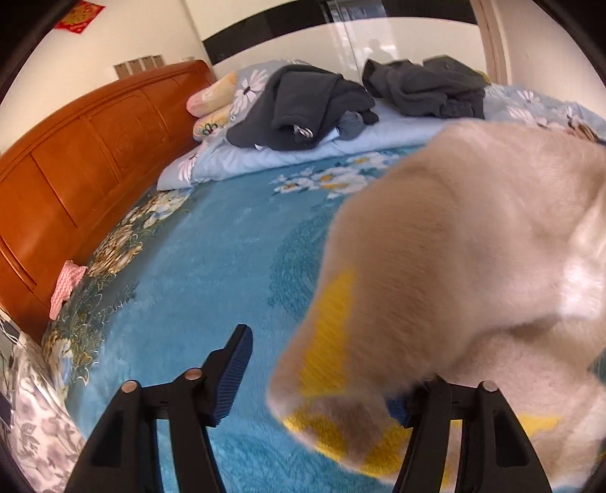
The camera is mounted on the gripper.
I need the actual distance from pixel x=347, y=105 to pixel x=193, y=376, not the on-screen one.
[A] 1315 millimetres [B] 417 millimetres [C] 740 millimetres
B
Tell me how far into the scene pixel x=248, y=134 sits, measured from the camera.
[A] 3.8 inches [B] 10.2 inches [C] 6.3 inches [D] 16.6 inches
D
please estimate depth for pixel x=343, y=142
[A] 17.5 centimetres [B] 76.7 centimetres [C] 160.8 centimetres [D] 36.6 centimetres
D
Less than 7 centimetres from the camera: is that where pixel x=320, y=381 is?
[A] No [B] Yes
A
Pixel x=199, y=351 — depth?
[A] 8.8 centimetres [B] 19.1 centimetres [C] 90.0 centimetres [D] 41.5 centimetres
B
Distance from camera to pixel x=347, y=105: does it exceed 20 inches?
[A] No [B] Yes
A
